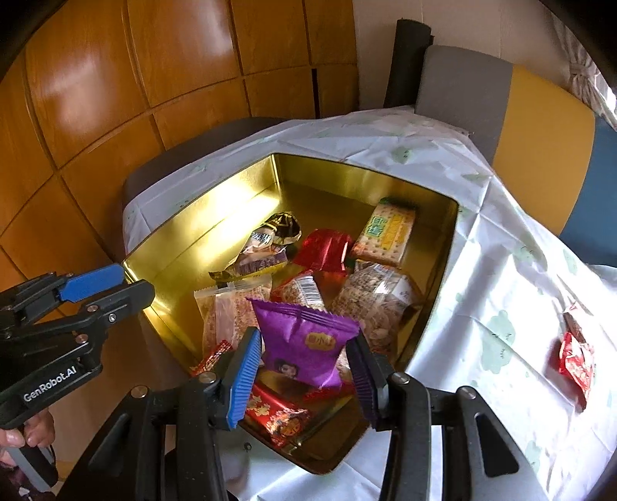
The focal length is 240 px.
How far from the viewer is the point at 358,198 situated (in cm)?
30.5

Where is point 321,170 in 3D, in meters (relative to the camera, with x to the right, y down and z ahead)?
(0.026, -0.138, 0.310)

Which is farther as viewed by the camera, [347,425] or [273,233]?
[273,233]

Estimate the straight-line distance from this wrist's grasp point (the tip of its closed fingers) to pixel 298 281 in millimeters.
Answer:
75

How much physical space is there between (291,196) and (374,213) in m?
0.129

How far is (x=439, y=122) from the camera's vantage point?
23.99 inches

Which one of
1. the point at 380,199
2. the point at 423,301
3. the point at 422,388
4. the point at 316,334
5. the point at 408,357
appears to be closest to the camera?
the point at 422,388

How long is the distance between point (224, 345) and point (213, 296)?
57 millimetres

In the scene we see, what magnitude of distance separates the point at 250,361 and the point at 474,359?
0.187 metres

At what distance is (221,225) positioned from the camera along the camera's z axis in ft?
1.007

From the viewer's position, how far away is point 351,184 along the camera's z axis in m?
0.297

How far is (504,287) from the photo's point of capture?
0.635 ft

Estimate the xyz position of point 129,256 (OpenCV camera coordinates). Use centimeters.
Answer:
(-19.5, -1.5, 21.5)

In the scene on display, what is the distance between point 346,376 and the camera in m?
0.152

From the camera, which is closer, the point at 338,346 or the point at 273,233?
the point at 338,346

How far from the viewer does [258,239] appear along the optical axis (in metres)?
0.223

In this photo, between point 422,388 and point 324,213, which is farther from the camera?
point 324,213

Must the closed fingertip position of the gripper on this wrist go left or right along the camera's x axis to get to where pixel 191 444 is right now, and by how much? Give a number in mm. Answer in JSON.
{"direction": "left", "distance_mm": 31}

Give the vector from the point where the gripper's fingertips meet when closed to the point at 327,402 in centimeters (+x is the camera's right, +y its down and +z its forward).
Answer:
(1.6, 5.9, 2.1)

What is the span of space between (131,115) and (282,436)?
2.998 feet

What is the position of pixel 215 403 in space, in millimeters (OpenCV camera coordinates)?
(-30, 46, 68)

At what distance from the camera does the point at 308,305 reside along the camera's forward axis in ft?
0.590

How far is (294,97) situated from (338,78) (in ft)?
1.070

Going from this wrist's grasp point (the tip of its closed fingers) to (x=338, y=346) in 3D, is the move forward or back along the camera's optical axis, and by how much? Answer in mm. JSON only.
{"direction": "back", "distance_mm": 19}

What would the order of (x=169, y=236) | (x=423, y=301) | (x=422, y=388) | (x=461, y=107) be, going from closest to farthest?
1. (x=422, y=388)
2. (x=423, y=301)
3. (x=169, y=236)
4. (x=461, y=107)

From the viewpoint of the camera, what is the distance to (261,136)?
1.751 ft

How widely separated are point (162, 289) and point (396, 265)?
25.8cm
